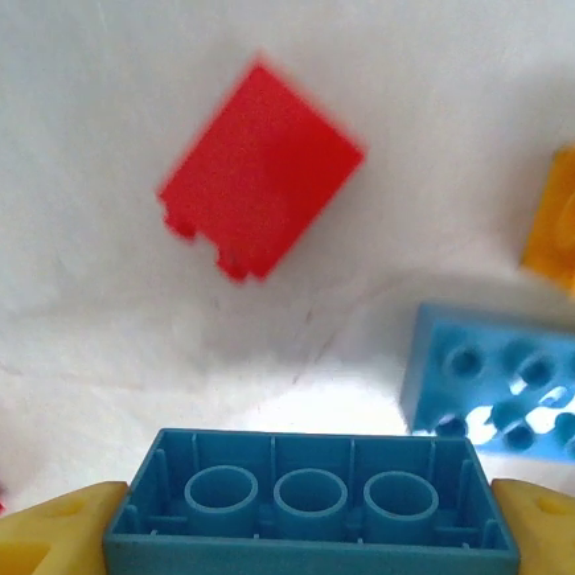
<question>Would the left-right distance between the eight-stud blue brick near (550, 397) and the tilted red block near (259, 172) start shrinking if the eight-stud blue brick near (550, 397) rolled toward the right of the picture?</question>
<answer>no</answer>
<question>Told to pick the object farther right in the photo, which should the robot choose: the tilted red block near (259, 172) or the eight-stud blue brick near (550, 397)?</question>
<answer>the eight-stud blue brick</answer>
